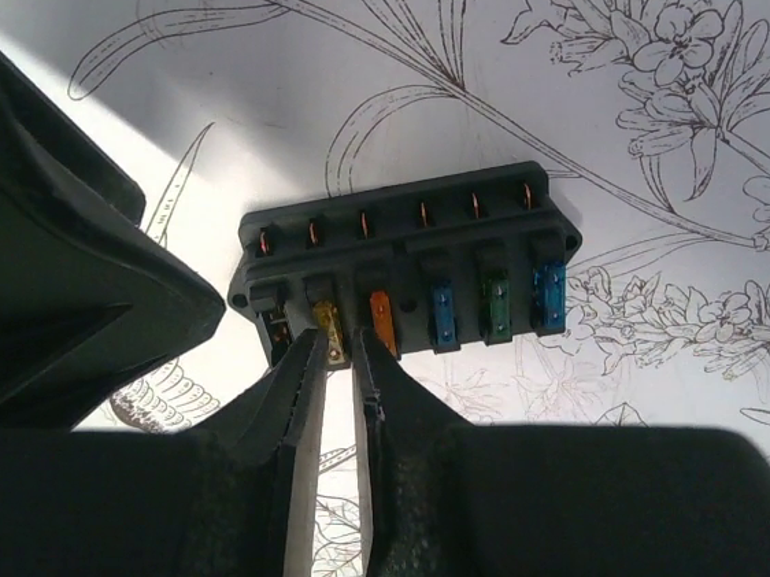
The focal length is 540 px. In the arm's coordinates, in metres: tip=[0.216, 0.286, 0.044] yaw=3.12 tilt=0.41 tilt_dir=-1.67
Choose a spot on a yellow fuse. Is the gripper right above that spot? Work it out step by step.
Yellow fuse: pixel (325, 313)
Where the gripper would land: (326, 327)
Gap right in the picture ≈ 0.000 m
Gap up in the picture ≈ 0.005 m
Picture right, in the arm's axes = (cos(yaw), sin(yaw)) = (cos(3.12), sin(3.12)) = (-1.000, 0.022)
Picture up, in the arm's axes = (-sin(yaw), cos(yaw)) = (-0.022, -1.000)
Move = gap right × picture right + gap up × picture up = 0.000 × (-1.000, 0.022) + 0.005 × (-0.022, -1.000) = (0.000, -0.005) m
Target = tip + move = (0.216, 0.286) + (0.000, -0.005) = (0.216, 0.281) m
Distance to move = √(0.000² + (-0.005)²) = 0.005 m
Lined up (within 0.02 m)? 0.005 < 0.02, so yes
